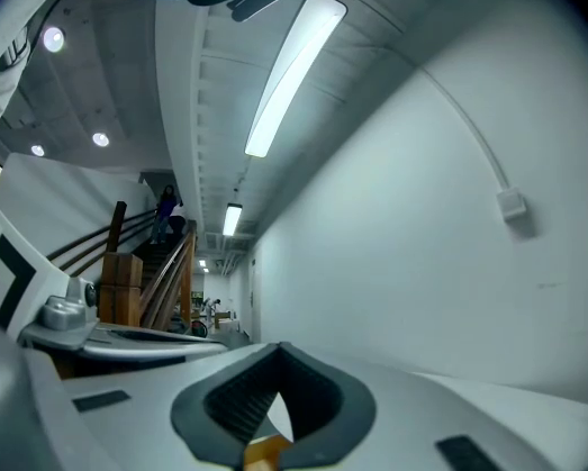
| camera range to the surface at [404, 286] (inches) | 26.1 |
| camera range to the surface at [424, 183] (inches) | 25.1 |
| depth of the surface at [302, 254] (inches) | 60.3 |
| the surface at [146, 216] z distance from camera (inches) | 121.1 |
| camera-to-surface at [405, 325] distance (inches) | 24.0 |
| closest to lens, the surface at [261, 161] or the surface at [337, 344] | surface at [337, 344] |
